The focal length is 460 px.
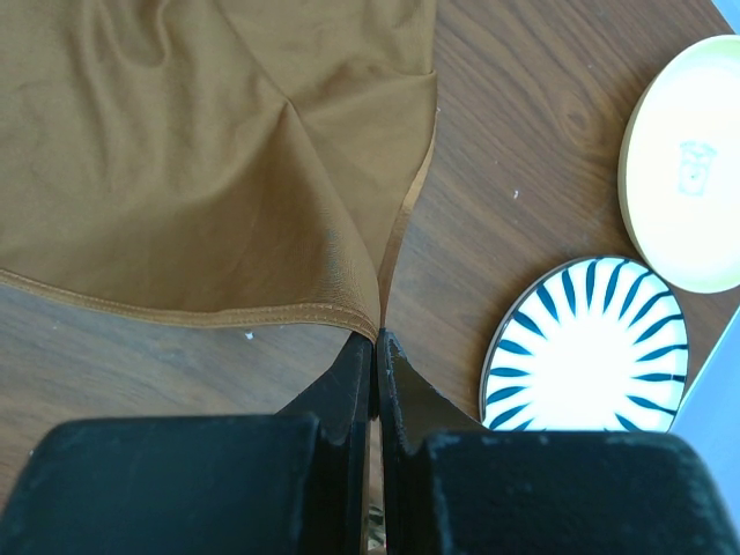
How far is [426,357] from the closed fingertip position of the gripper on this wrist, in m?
0.192

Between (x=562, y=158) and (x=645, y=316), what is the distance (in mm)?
155

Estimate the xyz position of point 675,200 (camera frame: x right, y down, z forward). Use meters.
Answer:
(0.250, -0.071, 0.379)

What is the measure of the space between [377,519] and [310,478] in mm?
326

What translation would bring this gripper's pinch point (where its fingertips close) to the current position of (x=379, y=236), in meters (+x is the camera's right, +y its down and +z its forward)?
(0.002, -0.051, 0.161)

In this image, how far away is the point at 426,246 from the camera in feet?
1.055

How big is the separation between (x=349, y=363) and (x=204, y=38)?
238 millimetres

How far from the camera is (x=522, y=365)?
1.155 ft

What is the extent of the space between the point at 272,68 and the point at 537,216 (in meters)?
0.214

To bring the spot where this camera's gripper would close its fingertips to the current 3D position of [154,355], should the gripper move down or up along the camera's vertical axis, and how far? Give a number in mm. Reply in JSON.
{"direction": "down", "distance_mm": 25}

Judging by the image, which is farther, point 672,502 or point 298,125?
point 298,125

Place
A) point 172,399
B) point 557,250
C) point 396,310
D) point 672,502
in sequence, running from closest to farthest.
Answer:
point 672,502, point 172,399, point 396,310, point 557,250

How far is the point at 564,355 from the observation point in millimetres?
366

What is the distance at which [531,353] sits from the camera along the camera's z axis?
354 mm

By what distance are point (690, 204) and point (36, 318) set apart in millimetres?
487

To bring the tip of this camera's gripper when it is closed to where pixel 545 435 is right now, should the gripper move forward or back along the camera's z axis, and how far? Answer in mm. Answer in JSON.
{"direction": "back", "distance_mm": 116}

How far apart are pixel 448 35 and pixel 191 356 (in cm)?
26.9

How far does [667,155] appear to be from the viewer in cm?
37.0

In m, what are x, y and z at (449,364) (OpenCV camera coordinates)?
(0.052, 0.060, 0.341)

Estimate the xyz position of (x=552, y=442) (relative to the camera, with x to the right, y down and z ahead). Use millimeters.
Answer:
(13, 11, 33)

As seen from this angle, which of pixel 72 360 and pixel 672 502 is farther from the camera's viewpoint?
pixel 72 360

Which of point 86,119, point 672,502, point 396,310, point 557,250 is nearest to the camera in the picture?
point 672,502

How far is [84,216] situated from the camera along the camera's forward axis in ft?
0.838

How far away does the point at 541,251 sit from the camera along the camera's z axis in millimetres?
352

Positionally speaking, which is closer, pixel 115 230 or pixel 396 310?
pixel 115 230

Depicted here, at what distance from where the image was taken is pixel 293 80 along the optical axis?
27.8cm

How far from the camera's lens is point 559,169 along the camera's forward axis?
0.346 m
